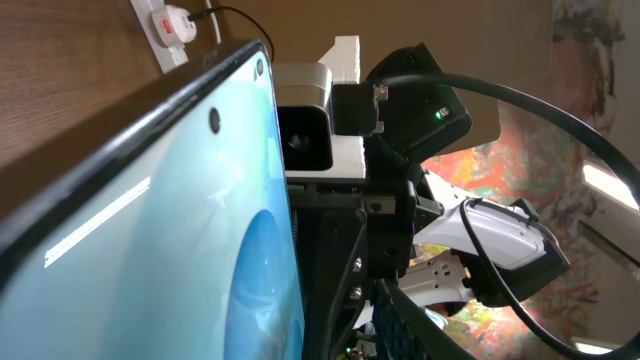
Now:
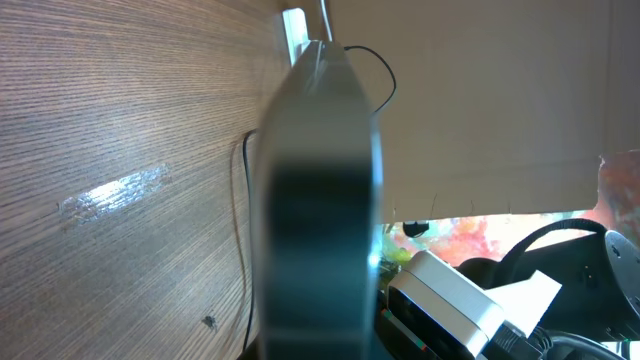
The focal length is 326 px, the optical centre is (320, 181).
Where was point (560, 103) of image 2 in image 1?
[456, 42]
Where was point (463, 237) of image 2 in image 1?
hidden
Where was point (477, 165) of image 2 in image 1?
hidden
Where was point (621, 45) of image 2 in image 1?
out of view
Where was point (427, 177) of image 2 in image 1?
hidden
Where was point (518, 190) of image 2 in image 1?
hidden
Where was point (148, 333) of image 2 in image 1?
out of view
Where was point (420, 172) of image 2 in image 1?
hidden
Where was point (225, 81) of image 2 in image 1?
[18, 77]
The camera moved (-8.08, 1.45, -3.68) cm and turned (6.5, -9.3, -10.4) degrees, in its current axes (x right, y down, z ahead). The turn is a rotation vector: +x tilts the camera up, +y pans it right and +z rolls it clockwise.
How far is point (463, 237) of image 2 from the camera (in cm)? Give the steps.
Same point in image 1: hidden, so can't triangulate
Depth by eye: about 198.2 cm
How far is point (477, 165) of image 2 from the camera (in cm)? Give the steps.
Same point in image 1: hidden, so can't triangulate
Depth by eye: about 84.2 cm
